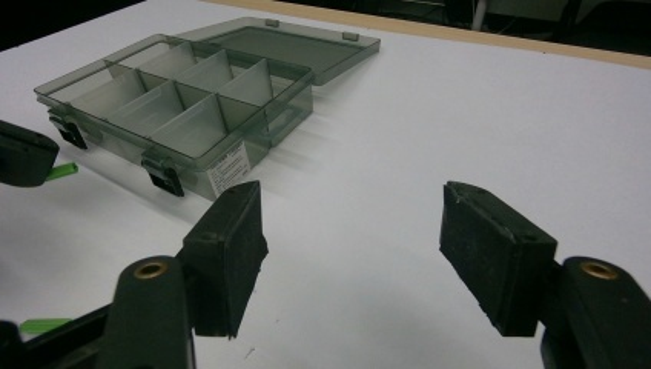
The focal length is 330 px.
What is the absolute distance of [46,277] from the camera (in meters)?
0.196

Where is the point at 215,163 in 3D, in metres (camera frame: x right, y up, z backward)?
(-0.069, 0.013, -0.210)

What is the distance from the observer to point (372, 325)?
167 millimetres

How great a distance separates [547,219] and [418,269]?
0.091m

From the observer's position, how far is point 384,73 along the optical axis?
34.2cm

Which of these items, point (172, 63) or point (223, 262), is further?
point (172, 63)

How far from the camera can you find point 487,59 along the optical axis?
1.147ft

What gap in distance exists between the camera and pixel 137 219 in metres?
0.224

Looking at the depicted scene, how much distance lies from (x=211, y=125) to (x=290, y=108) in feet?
0.208

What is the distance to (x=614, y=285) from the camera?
0.063 meters

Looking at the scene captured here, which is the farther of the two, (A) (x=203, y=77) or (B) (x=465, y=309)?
(A) (x=203, y=77)

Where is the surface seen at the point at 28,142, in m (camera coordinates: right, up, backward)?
(-0.161, 0.023, -0.180)

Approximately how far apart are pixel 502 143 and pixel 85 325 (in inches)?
10.73

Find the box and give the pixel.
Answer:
(185, 100)

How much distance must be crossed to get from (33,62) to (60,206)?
11.68 inches

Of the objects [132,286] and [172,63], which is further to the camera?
[172,63]

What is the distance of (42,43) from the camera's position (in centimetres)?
45.1

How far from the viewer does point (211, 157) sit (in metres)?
0.207
